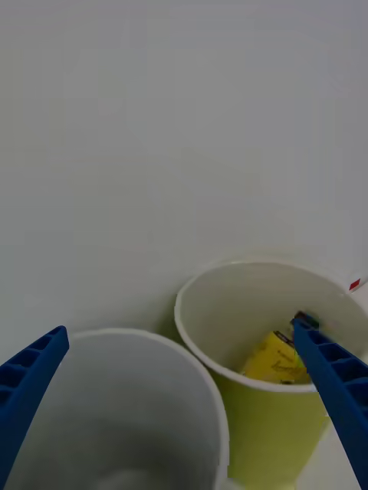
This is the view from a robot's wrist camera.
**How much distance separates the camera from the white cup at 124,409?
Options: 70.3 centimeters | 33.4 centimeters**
33.4 centimeters

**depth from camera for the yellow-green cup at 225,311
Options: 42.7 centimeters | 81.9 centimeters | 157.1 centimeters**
42.7 centimeters

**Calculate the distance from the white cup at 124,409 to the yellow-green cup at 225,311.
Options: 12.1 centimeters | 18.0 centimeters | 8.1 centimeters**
18.0 centimeters

